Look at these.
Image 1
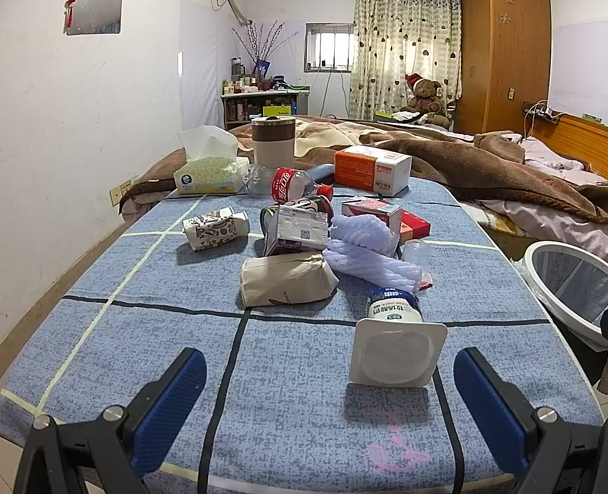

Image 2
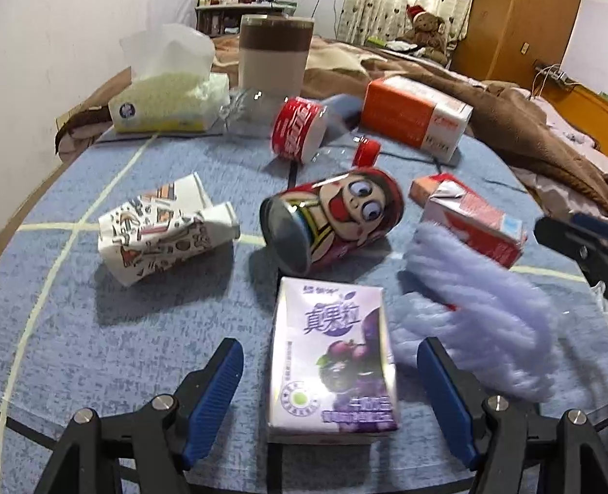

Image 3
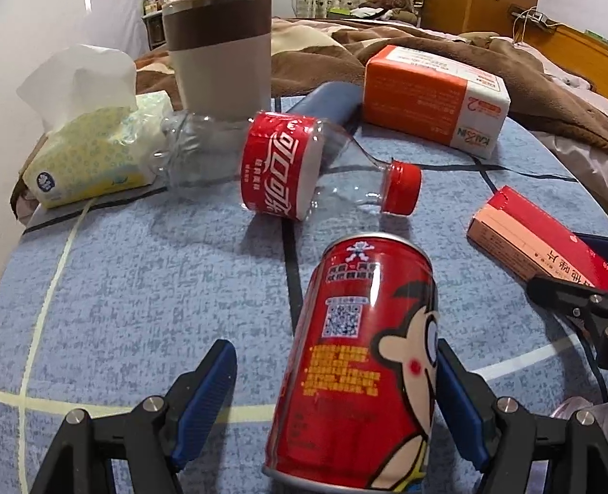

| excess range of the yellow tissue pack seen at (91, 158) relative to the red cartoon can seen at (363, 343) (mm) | 100 |
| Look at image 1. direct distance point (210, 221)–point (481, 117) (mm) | 2246 |
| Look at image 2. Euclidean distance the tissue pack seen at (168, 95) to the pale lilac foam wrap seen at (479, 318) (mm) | 348 |
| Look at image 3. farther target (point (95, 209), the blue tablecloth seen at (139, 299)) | point (95, 209) |
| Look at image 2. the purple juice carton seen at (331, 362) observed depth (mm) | 109 |
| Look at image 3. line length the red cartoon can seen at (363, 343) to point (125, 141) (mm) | 203 |
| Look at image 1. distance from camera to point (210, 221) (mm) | 352 |
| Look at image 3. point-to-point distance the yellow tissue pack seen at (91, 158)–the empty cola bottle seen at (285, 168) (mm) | 162 |
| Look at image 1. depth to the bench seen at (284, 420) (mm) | 174 |
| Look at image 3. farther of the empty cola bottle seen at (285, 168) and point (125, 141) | point (125, 141) |
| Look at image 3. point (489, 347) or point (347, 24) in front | point (489, 347) |
